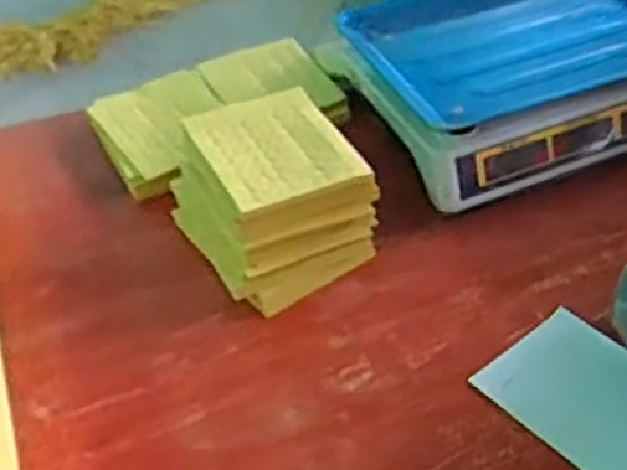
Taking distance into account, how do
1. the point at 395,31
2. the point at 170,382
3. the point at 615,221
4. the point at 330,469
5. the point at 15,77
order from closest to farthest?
1. the point at 330,469
2. the point at 170,382
3. the point at 615,221
4. the point at 395,31
5. the point at 15,77

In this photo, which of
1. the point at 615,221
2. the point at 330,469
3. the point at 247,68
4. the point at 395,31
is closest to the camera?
the point at 330,469

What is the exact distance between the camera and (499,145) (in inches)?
33.04

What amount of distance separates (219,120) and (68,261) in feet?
0.612

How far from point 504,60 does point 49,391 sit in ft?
1.659

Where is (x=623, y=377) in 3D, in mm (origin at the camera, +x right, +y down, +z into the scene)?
(238, 111, 705)

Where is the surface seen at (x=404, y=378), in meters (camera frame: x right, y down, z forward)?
(0.071, 0.112, 0.739)

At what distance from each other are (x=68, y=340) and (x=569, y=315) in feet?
1.336

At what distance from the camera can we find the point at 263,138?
2.797 feet

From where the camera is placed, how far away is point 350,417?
28.07 inches

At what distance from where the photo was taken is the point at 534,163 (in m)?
0.858

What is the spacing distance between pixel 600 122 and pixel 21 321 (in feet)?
1.791

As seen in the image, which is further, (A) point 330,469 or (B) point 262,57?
(B) point 262,57

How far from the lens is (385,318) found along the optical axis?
0.786 meters

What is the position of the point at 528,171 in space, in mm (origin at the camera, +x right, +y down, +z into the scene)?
(198, -59, 859)

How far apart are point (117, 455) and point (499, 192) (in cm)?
39.0

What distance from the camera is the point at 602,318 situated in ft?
2.465

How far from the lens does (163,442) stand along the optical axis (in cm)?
73.0

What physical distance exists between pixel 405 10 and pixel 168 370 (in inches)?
17.64

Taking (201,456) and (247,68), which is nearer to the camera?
(201,456)

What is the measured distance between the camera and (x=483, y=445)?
0.682 m

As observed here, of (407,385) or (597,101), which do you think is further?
(597,101)

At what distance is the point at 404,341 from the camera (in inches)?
30.12
